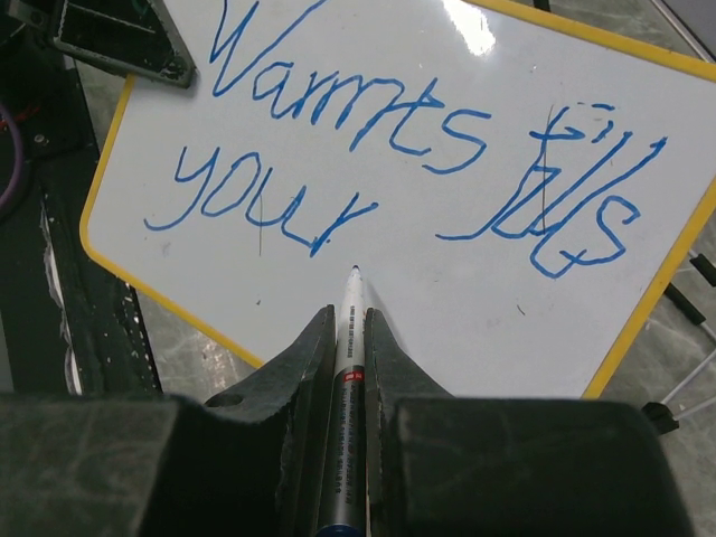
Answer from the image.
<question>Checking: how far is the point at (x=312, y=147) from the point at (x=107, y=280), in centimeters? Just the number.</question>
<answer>31.4</answer>
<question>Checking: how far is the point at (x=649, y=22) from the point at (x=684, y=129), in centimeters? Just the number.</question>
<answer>53.2</answer>
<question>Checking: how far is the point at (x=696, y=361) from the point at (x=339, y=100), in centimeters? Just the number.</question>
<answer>42.3</answer>
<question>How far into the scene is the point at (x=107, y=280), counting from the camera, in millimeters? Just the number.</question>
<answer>429</answer>
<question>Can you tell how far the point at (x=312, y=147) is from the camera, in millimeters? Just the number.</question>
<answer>225</answer>
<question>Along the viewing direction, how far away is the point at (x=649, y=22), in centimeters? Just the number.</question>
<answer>56.7</answer>
